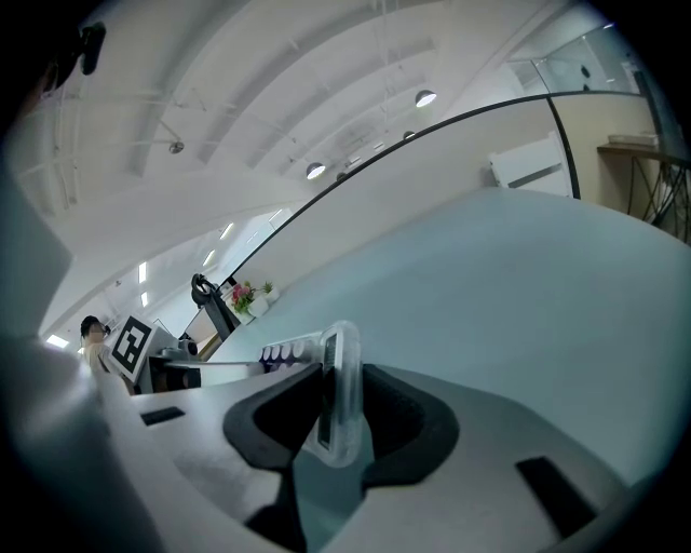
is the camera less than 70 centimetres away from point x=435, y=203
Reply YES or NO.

YES

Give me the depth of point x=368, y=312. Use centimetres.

26.3 centimetres

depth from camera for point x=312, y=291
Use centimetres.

50.9 centimetres

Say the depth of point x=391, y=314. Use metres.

0.228 metres

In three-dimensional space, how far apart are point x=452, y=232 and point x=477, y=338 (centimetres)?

26.8 centimetres

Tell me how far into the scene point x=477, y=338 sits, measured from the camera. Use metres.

0.125 metres

